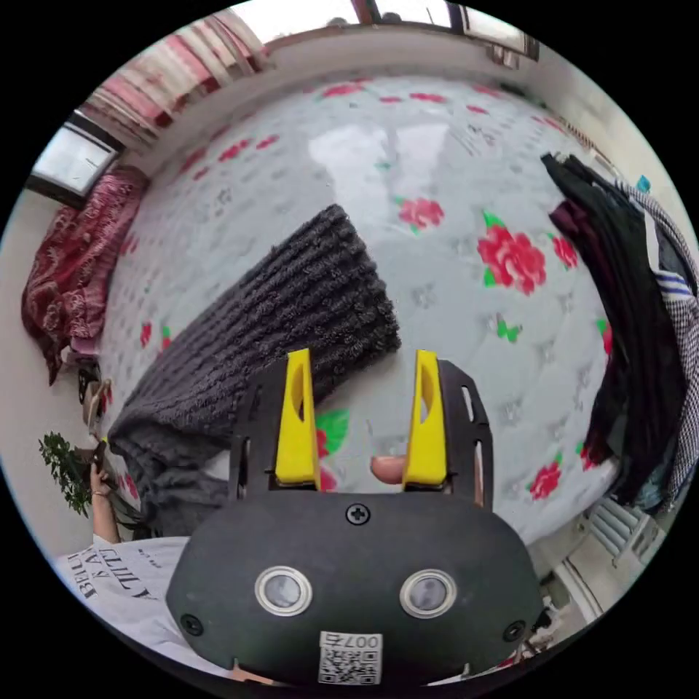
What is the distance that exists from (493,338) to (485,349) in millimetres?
21

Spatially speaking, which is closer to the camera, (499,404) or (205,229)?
(499,404)

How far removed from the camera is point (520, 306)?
0.791 feet

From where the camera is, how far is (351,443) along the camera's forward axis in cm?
27.3

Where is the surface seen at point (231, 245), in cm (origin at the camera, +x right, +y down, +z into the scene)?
(-25.1, -23.5, 35.0)

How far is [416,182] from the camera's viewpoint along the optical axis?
286 mm

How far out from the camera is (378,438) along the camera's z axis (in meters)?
0.27

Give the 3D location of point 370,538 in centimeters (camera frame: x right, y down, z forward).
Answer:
(0.5, 4.6, 3.9)

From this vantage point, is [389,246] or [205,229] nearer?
[389,246]

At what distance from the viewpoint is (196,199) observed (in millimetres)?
413

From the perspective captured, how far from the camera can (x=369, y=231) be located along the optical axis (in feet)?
0.96

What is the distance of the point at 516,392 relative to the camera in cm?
23.5

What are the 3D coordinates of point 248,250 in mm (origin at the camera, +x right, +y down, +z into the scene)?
(-200, -206, 338)

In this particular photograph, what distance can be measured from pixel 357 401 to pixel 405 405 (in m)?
0.07

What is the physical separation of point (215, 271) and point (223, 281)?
4.5cm

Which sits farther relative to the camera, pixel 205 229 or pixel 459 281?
pixel 205 229

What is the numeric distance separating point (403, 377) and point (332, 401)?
0.342ft

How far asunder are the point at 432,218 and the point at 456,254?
78mm

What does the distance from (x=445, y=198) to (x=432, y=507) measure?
16.61 inches

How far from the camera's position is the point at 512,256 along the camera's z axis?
9.76 inches

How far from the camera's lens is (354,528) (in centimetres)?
4.2
